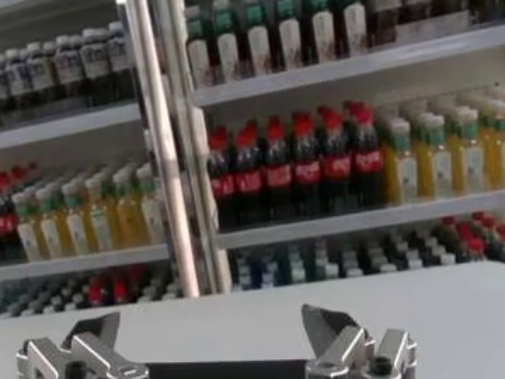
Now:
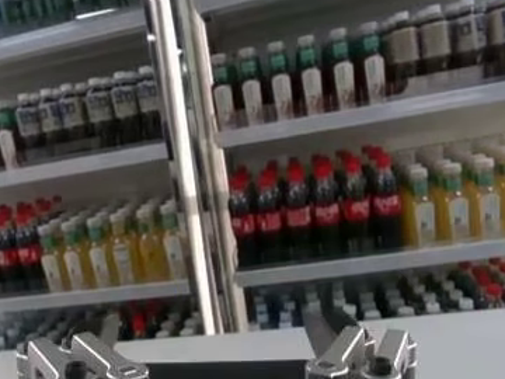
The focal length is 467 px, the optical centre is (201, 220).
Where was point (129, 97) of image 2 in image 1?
[100, 56]
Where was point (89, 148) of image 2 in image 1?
[61, 111]
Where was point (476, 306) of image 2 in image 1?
[458, 261]
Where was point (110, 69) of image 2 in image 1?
[78, 26]
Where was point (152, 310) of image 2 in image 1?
[133, 276]
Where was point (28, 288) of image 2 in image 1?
[6, 258]
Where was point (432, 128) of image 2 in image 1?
[416, 81]
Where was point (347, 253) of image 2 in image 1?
[328, 212]
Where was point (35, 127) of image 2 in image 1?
[3, 90]
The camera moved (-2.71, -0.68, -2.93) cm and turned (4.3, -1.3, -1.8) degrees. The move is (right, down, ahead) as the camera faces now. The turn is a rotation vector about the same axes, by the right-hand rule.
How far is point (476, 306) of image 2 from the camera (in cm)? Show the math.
Match in image 1: (458, 261)
Lens distortion: small
Without the rotation = (458, 261) rotated by (-4.3, 1.3, 1.8) degrees = (473, 306)
Shift in x = 473 − 476 = -3 px, too small to triangulate
Estimated depth ≈ 111.1 cm
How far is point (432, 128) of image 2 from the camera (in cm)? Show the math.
Match in image 1: (416, 81)
Lens distortion: small
Without the rotation = (416, 81) rotated by (-4.3, 1.3, 1.8) degrees = (428, 124)
Shift in x = 428 − 432 = -4 px, too small to triangulate
Estimated depth ≈ 137.3 cm
